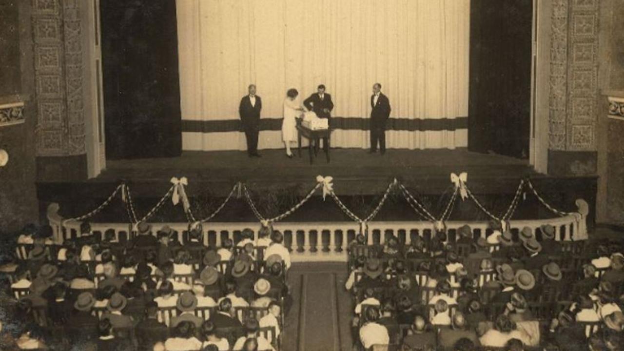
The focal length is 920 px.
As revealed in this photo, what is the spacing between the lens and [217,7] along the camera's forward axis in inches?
845

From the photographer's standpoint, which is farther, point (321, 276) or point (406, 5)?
point (406, 5)

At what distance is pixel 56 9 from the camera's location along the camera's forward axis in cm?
1750

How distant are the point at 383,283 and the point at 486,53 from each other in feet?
35.4

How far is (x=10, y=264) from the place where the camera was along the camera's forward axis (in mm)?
11844

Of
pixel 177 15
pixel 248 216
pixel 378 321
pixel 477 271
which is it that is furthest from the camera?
pixel 177 15

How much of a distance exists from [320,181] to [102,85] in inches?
231

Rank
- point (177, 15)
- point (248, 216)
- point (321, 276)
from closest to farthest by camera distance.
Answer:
point (321, 276) < point (248, 216) < point (177, 15)

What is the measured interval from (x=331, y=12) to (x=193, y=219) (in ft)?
24.1

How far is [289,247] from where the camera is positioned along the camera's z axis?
15.2m

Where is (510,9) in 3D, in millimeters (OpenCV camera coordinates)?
(4127, -3459, 19094)

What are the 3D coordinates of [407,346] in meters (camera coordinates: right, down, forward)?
(0.91, 1.63, 8.73)

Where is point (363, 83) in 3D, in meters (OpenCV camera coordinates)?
(1.23, -2.21, 22.00)

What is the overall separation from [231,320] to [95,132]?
987 centimetres

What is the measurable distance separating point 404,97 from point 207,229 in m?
8.92

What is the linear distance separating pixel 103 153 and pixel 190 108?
347 centimetres

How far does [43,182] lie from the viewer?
57.4 feet

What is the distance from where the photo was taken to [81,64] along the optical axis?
58.5 feet

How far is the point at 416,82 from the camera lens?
71.8 ft

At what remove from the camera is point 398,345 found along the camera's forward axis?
29.2 ft

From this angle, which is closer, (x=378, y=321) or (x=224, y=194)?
(x=378, y=321)

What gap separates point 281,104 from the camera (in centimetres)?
2195

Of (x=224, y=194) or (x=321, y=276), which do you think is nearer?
(x=321, y=276)
